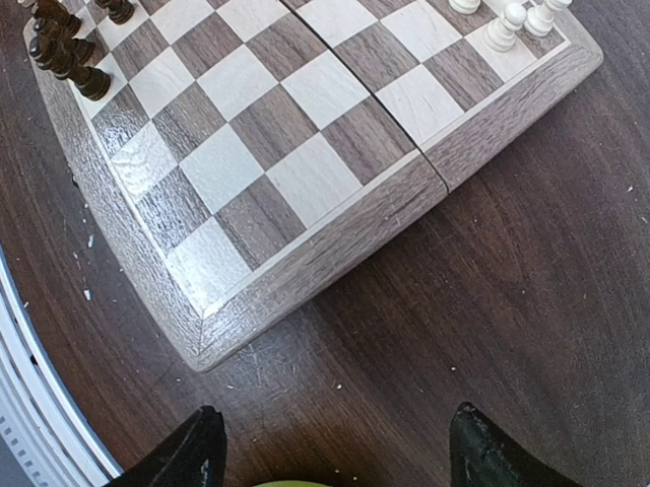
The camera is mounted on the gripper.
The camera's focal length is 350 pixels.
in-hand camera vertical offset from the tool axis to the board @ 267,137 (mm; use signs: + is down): -71
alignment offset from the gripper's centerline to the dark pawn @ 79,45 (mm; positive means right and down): (-147, -135)
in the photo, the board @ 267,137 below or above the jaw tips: above
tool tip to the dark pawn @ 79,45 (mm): 228
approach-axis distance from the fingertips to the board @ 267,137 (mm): 87
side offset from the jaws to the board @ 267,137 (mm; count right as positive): -29
